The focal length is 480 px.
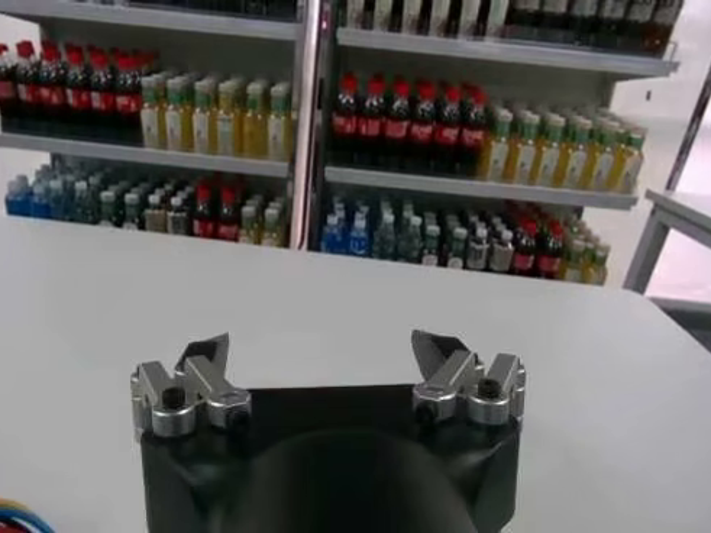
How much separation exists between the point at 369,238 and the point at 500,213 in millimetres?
460

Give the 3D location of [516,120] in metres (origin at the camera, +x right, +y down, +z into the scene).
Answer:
(0.446, -0.406, 1.363)

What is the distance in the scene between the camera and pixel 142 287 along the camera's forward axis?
1.516ft

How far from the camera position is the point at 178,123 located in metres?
1.345

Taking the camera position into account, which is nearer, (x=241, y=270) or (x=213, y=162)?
(x=241, y=270)

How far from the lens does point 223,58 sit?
1.572 m

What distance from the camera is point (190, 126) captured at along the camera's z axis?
4.484 feet

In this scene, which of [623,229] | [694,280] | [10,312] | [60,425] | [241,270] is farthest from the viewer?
[694,280]

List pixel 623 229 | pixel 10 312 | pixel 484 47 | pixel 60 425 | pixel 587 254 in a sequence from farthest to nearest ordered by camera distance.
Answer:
pixel 623 229 → pixel 587 254 → pixel 484 47 → pixel 10 312 → pixel 60 425

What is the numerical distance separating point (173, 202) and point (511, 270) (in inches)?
41.30

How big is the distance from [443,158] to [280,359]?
1.116 m

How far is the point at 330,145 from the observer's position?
1.355m

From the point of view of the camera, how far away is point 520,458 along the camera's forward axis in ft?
1.044

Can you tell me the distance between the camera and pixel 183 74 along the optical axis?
1420mm

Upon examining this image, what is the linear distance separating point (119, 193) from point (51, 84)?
34.5cm

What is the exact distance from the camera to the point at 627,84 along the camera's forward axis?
4.990 feet

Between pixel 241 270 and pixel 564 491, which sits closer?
pixel 564 491

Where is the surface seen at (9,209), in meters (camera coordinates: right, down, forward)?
(-1.081, -0.179, 1.439)

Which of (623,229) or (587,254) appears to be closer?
(587,254)

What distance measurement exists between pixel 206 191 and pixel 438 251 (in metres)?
0.729

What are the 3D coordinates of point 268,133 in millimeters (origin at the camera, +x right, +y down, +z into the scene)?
(-249, -376, 1360)

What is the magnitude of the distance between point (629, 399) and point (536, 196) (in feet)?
3.530

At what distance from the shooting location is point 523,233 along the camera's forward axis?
1.435m
